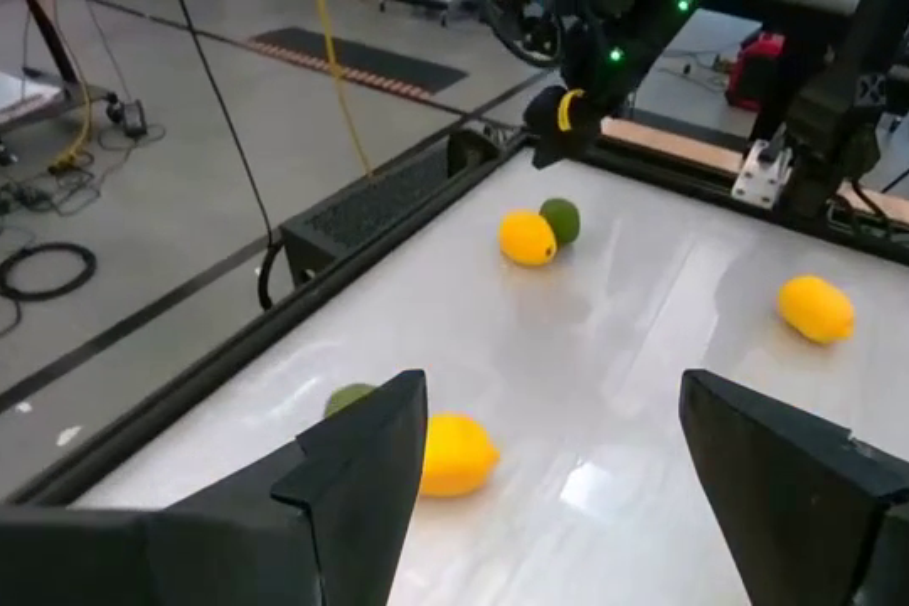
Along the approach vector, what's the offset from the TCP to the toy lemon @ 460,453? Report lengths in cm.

19.9 cm

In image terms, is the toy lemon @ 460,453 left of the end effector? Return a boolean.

true

